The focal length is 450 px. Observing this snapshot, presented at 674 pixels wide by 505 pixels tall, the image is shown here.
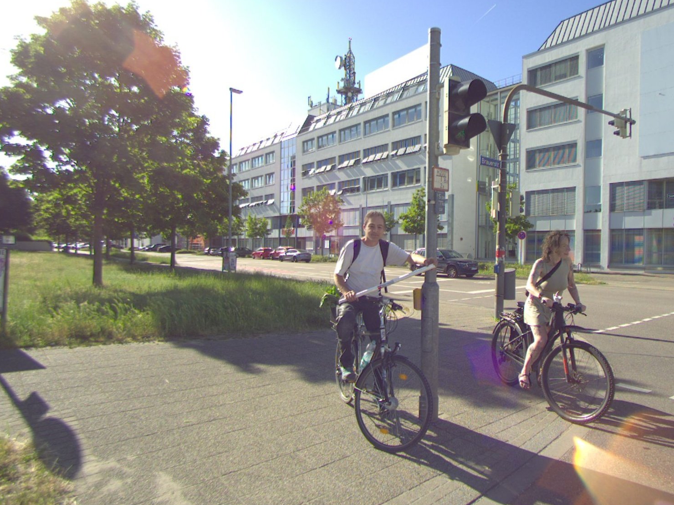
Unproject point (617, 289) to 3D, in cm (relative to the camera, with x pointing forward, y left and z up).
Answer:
(1762, -1144, -144)

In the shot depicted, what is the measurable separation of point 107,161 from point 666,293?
1935 centimetres

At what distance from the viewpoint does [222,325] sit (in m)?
7.72

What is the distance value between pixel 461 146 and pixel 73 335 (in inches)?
235

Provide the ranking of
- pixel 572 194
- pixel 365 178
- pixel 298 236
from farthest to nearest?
pixel 298 236 > pixel 365 178 > pixel 572 194

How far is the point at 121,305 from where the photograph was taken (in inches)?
297

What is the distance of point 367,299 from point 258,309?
17.5ft

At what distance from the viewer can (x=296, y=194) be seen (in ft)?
234

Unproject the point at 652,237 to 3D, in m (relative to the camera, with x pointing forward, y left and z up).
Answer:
(31.94, -23.42, 1.09)

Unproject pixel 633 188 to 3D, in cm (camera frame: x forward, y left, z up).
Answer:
(3285, -2257, 472)

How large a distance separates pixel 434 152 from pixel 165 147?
47.8 feet

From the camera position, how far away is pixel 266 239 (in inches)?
3169

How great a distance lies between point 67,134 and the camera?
45.4 ft

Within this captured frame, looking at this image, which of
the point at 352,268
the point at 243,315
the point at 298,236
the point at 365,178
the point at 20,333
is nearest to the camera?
the point at 352,268

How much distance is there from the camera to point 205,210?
78.7 feet

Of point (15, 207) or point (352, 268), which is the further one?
point (15, 207)

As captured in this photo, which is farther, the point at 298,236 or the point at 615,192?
the point at 298,236

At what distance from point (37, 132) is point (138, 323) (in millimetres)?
9739

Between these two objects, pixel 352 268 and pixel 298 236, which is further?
pixel 298 236

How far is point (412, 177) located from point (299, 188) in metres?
23.1

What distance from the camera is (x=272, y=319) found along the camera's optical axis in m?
8.18

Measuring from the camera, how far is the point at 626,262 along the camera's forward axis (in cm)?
3327

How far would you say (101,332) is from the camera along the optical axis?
685 centimetres
